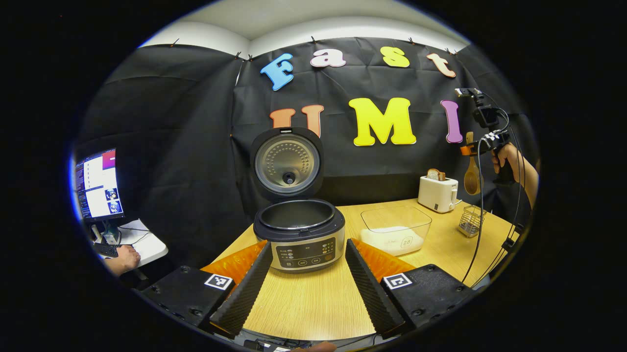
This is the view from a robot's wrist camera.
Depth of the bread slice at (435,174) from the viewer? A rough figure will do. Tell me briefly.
The bread slice at (435,174) sits 524 mm from the camera.
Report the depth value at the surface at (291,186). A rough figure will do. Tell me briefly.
The surface at (291,186) is at a depth of 450 mm.
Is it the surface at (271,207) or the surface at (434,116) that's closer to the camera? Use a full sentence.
Of the surface at (271,207) and the surface at (434,116), the one in front from the camera's view is the surface at (271,207).
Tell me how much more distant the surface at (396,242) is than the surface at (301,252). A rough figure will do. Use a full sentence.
The range offset of the surface at (396,242) beyond the surface at (301,252) is 51 mm.
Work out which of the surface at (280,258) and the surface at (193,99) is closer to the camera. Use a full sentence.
Out of the surface at (280,258) and the surface at (193,99), closest to the camera is the surface at (280,258).
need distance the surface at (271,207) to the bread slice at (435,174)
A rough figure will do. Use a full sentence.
Between the surface at (271,207) and the bread slice at (435,174), the distance is 668 mm.
